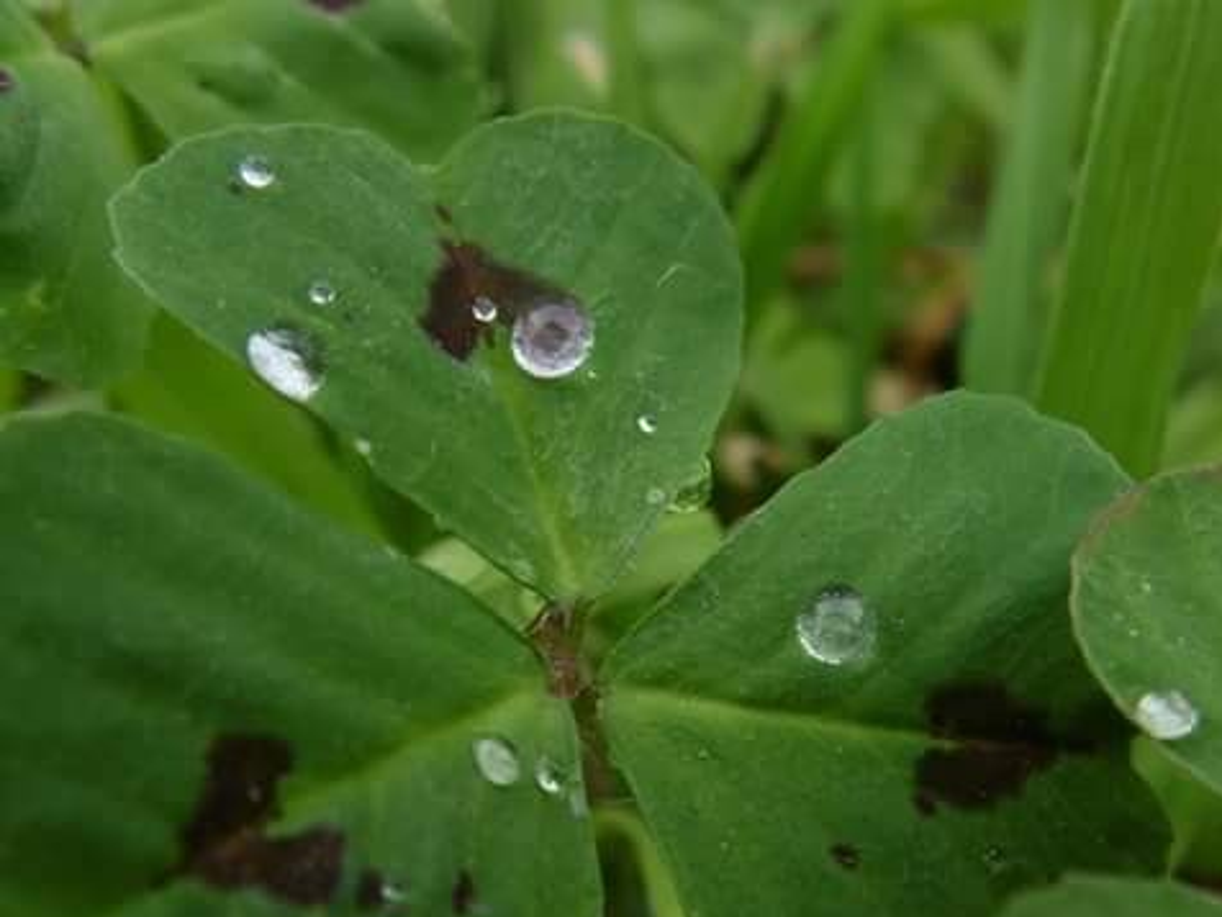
what depth is the green leaflet seen at (x=401, y=263) at -> 9.9 cm.
